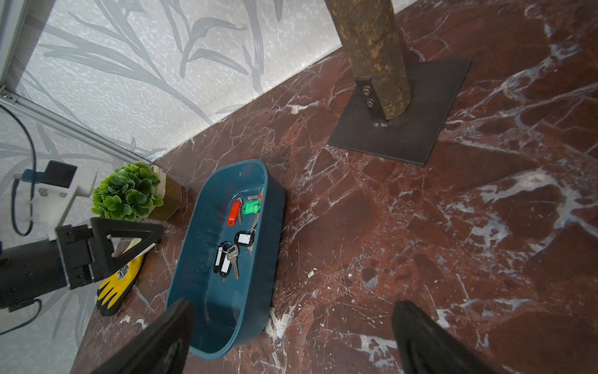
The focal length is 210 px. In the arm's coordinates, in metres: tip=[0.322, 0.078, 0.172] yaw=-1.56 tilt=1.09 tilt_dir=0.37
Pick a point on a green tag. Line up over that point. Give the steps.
Green tag: at (252, 207)
Where the gripper would land: (384, 312)
Gap right in the image ≈ -0.196 m
Gap up in the image ≈ 0.157 m
Image right, in the arm's axes = (cos(yaw), sin(yaw)) = (cos(-1.56), sin(-1.56)) = (0.011, -1.000)
Image up, in the arm's axes = (-sin(yaw), cos(yaw)) = (1.000, 0.011)
Move = gap right × image right + gap up × image up = -0.196 × (0.011, -1.000) + 0.157 × (1.000, 0.011) = (0.155, 0.198) m
Goal = tip + move = (0.322, 0.078) + (0.155, 0.198) = (0.477, 0.276) m
Length of the move = √(0.155² + 0.198²) = 0.251 m
Lined up before moving (within 0.02 m)? 0.251 ≥ 0.02, so no
